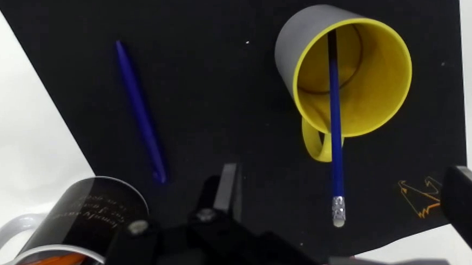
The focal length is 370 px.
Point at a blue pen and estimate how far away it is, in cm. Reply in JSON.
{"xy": [149, 136], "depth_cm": 34.2}
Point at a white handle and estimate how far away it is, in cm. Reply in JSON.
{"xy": [27, 222], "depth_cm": 35.2}
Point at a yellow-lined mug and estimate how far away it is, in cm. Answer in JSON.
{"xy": [375, 65], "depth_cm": 29.9}
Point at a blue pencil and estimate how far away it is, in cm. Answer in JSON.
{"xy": [334, 90], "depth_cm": 27.1}
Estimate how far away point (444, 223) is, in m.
0.43
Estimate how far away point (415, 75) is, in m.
0.35
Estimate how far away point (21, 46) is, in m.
0.30
